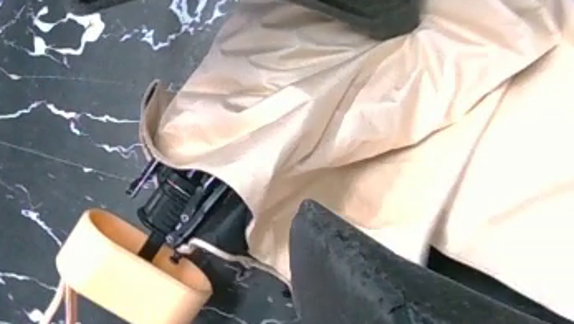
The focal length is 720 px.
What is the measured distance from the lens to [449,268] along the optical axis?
25.6 cm

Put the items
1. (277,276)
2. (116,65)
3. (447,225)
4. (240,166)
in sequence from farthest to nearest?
1. (116,65)
2. (277,276)
3. (447,225)
4. (240,166)

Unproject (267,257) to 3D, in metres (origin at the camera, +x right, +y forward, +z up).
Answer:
(-0.007, 0.241, -0.031)

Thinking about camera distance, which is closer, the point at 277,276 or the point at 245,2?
the point at 245,2

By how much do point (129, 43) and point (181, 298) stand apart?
120mm

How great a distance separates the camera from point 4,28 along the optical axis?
0.329 metres

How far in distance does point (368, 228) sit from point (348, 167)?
2.1 centimetres

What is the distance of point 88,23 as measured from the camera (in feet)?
1.028

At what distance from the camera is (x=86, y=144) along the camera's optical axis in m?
0.308

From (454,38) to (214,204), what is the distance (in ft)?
0.307

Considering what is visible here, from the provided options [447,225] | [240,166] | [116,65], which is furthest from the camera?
[116,65]

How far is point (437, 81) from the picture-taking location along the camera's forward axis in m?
0.229

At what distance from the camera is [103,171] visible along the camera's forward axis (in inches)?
11.94

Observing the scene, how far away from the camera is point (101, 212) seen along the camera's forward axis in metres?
0.252

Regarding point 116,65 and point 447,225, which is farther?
point 116,65

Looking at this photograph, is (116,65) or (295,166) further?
(116,65)

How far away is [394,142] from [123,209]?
125 mm

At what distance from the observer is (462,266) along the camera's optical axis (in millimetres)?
254

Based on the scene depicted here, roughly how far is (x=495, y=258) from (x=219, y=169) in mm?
89

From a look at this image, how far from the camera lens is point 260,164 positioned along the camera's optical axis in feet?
0.705

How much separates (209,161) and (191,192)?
0.034 m

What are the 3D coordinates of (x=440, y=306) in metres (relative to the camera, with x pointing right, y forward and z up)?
(0.018, 0.095, -0.018)

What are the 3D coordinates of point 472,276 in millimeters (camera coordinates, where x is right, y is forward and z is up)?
(59, 254, -38)
